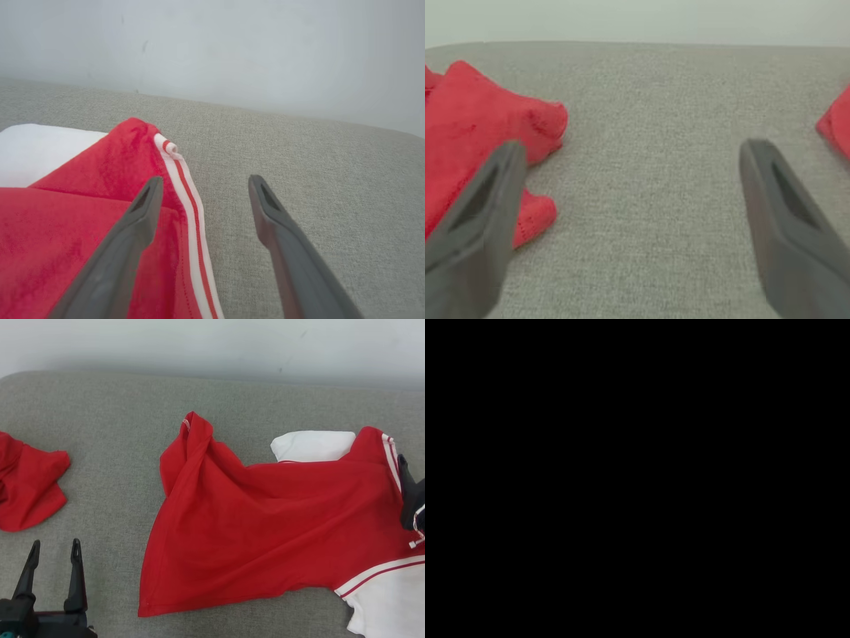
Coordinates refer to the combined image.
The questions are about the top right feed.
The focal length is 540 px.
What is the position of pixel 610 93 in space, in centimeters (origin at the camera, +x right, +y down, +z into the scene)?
(-1.8, -4.6, 37.1)

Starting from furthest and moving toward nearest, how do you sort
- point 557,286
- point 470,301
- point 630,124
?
point 630,124 > point 557,286 > point 470,301

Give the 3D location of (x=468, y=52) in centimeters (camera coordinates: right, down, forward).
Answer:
(-15.4, -9.8, 48.4)

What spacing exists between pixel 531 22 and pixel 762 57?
32.3 centimetres

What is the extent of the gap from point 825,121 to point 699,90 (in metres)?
0.088

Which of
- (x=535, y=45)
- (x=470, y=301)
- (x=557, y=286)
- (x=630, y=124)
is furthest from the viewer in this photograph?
(x=535, y=45)

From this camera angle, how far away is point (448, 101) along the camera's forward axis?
263 mm

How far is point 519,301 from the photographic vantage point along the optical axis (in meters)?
0.227

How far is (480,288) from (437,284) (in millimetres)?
10

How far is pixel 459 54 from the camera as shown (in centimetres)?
48.2

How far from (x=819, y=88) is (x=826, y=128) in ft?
0.207

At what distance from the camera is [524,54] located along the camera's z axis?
18.01 inches

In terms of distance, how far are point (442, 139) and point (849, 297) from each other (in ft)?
0.692

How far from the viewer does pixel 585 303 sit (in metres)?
0.224

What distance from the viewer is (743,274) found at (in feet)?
0.756

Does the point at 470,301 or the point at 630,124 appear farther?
the point at 630,124

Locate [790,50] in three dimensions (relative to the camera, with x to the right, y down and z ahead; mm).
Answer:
(124, -88, 432)

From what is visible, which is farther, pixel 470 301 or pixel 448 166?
pixel 448 166

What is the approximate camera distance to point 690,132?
0.316 metres

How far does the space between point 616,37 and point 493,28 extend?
0.149m

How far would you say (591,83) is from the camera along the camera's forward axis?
387 mm

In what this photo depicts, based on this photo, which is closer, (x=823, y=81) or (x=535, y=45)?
(x=823, y=81)

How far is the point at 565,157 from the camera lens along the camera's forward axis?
0.306 m
